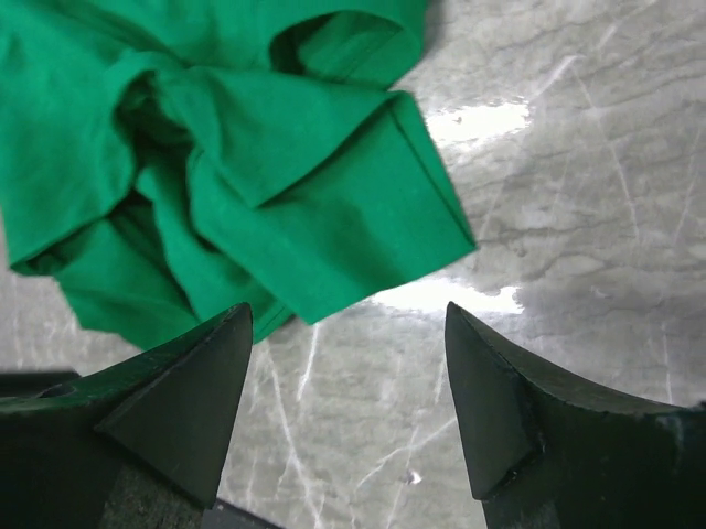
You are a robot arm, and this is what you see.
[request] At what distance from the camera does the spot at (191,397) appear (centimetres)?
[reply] 10
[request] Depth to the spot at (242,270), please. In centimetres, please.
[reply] 22
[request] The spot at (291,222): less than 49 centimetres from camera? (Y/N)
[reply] Y
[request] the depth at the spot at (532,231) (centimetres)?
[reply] 17
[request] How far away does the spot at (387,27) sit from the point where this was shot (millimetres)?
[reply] 181
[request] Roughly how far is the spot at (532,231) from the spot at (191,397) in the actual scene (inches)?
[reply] 5
